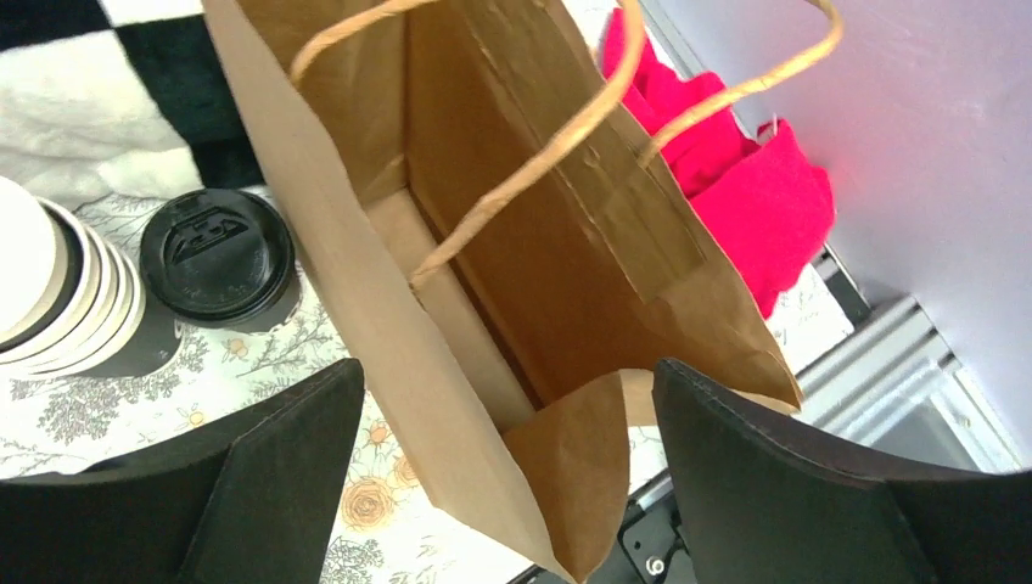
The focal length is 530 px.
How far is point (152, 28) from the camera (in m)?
0.33
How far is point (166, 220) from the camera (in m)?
0.32
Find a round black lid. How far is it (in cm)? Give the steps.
Location: (217, 246)
Edge pixels: (217, 189), (217, 323)
Span in the image = 323 - 189 = 134 px
True span ~ 8.4 cm
Depth = focal length * true span / span in the image = 530 * 8.4 / 134 = 33.2 cm
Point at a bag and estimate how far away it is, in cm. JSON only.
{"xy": [420, 112], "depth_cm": 34.1}
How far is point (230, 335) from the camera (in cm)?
41.8
